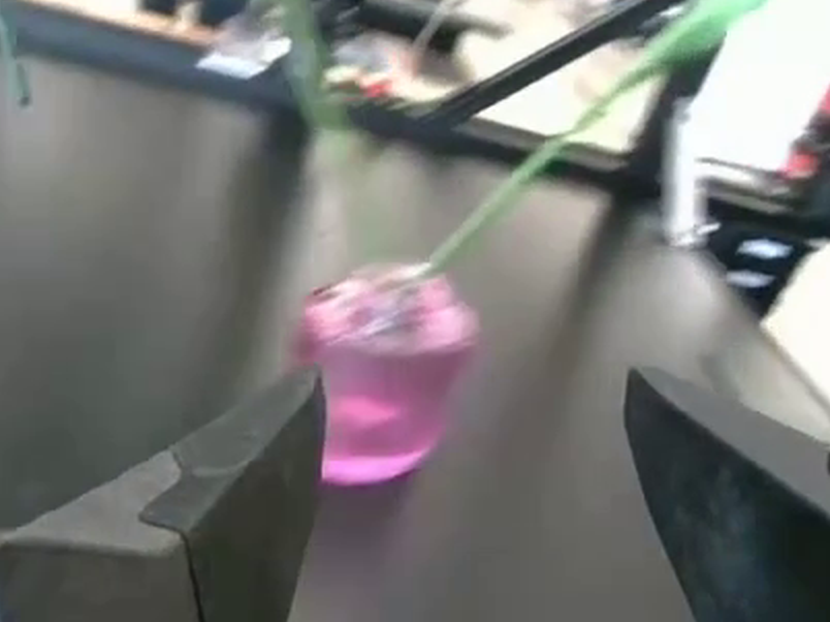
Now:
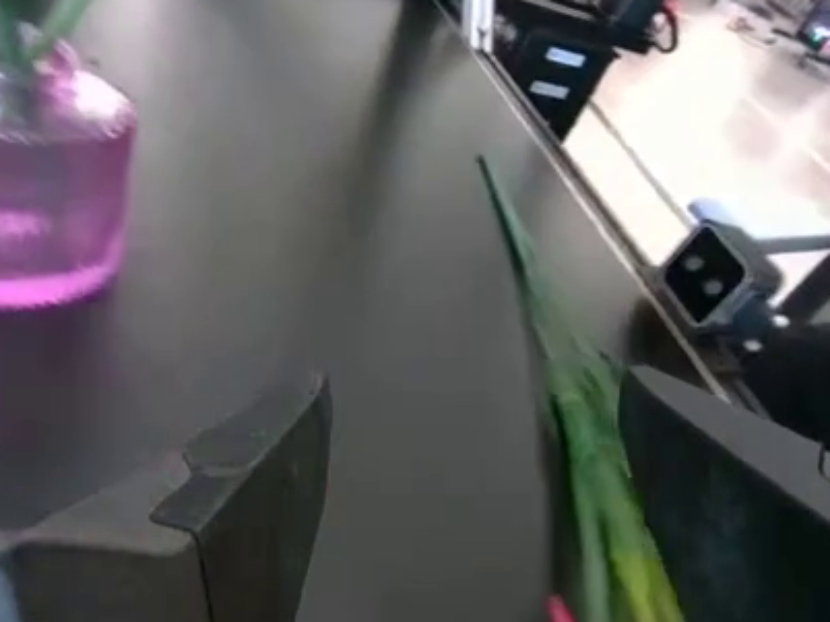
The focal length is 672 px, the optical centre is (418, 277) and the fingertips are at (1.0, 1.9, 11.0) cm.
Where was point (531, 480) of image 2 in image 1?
out of view
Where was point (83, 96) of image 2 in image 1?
[447, 315]
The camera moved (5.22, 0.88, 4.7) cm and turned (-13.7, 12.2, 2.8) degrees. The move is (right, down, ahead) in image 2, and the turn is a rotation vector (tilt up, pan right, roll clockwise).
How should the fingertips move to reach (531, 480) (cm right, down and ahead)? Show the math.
In image 1: out of view, so can't triangulate
Depth ≈ 24.3 cm
Right of the camera = (x - centre x) · depth / focal length = (531 - 418) · 24.3 / 672 = 4.1 cm
Down from the camera = (y - centre y) · depth / focal length = (480 - 277) · 24.3 / 672 = 7.3 cm
From the fingertips = (right, down, depth) - fingertips = (4.1, 7.3, 24.3) - (1.0, 1.9, 11.0) = (3.1, 5.4, 13.3) cm
Between the fingers? no
